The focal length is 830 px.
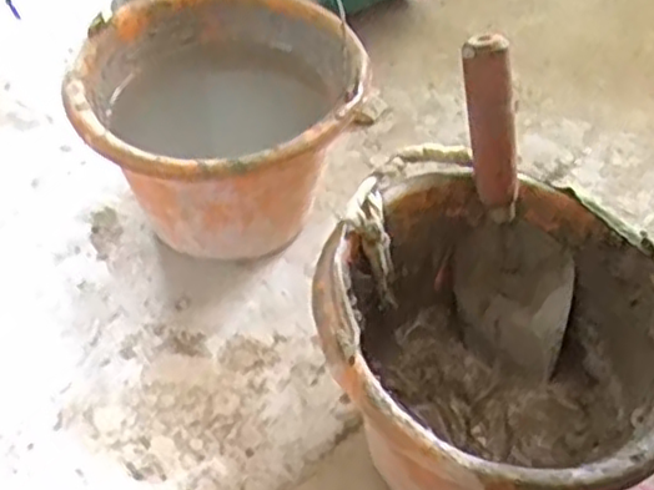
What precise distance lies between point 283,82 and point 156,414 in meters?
0.341

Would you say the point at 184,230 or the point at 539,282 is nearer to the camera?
the point at 539,282

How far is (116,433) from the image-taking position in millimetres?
651

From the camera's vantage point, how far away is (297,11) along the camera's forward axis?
2.414 feet

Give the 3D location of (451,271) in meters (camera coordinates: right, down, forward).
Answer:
(0.097, 0.020, 0.643)

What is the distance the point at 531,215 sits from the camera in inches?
24.23

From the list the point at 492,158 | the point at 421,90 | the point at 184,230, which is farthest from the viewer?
the point at 421,90

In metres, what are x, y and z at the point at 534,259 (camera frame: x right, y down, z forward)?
(0.157, 0.011, 0.624)

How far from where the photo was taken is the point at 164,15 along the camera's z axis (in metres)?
0.753

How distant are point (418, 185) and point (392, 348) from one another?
0.130 m

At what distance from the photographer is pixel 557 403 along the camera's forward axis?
616 mm

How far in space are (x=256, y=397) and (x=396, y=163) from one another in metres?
0.227

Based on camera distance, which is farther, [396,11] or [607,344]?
[396,11]

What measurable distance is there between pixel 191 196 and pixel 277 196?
0.074m

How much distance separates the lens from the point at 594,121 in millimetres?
894

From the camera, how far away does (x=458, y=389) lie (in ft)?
2.130

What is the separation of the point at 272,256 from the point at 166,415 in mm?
182

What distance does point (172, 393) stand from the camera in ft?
2.214

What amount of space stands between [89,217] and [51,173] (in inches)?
2.70

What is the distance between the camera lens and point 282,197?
2.299 feet

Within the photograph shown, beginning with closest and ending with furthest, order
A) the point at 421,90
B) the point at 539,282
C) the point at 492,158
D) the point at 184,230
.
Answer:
the point at 492,158 → the point at 539,282 → the point at 184,230 → the point at 421,90

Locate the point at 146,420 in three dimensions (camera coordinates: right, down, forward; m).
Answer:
(-0.141, 0.138, 0.660)

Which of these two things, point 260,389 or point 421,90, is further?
point 421,90
